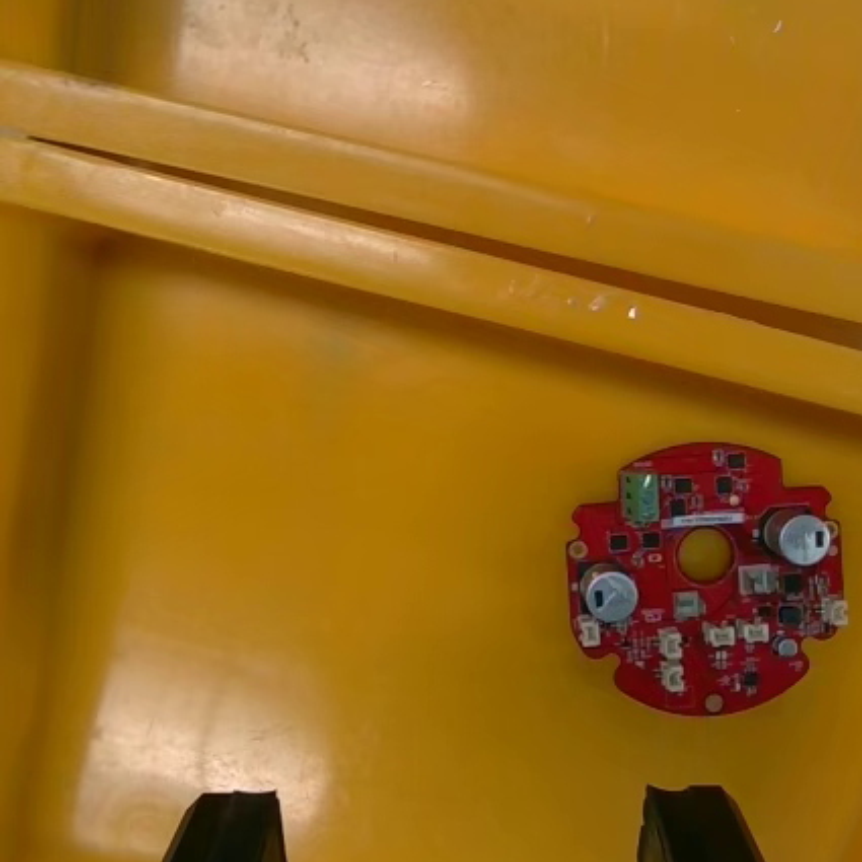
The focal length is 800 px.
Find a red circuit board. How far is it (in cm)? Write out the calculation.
Pixel: (745, 635)
Edges: (695, 445), (717, 712)
Size in pixels = sqrt((717 - 695)^2 + (712 - 445)^2) = 268 px
Physical size: about 9.0 cm
Distance = focal length * physical size / size in pixels = 800 * 9.0 / 268 = 26.9 cm
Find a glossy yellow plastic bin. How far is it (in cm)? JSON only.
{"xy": [329, 248], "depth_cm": 18.9}
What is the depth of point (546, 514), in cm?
26.8
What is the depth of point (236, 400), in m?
0.260
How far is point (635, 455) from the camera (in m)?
0.264
